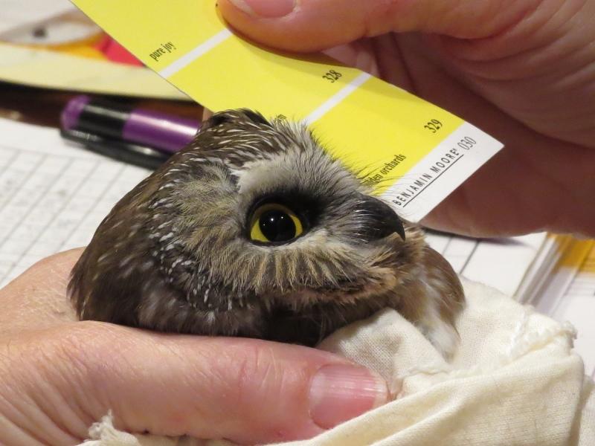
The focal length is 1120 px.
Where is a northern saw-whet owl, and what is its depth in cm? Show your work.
Pixel: (262, 246)
Edges: (95, 234), (452, 270)
Apparent size = sqrt((452 - 95)**2 + (270 - 234)**2) = 359 px
Actual size ~ 7.0 cm
Depth = focal length * actual size / apparent size = 1120 * 7.0 / 359 = 21.8 cm
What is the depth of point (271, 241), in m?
0.21
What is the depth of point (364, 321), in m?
0.23
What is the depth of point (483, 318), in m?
0.24
